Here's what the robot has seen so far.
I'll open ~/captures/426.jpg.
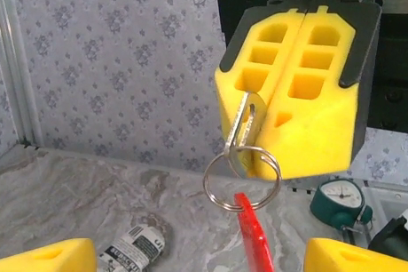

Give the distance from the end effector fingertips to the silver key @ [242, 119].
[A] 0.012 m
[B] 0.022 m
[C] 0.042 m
C
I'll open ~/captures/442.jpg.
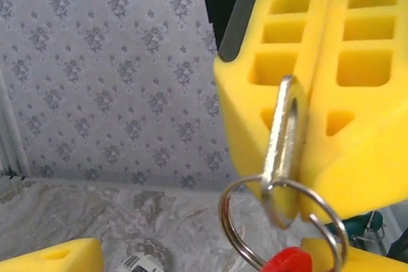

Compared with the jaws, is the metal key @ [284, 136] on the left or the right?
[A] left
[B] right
B
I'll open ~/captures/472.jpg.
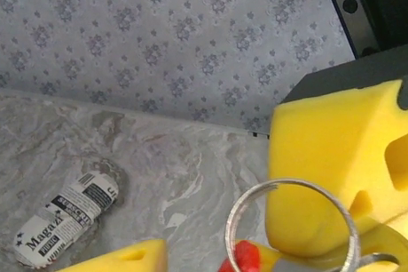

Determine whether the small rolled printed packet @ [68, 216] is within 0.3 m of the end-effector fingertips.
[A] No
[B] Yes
A
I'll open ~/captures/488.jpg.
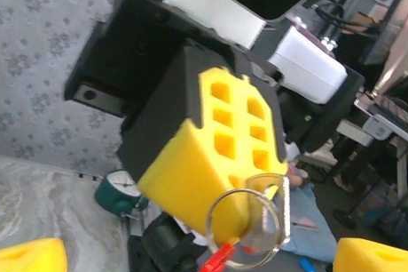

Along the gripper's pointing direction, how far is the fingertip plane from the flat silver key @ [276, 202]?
0.015 m
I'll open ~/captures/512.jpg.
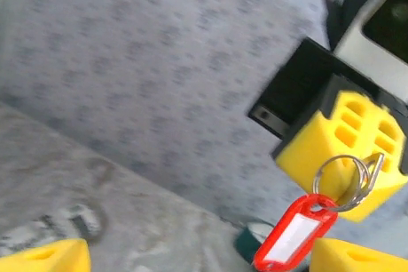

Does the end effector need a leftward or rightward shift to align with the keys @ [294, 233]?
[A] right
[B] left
A
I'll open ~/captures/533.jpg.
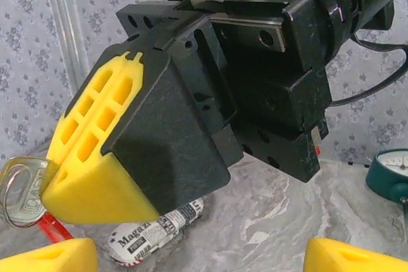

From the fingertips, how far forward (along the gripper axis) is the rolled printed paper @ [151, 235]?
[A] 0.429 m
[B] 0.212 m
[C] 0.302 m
C
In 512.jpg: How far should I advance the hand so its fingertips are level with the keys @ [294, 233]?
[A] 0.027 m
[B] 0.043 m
B
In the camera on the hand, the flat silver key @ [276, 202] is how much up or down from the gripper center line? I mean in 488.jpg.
0.007 m up
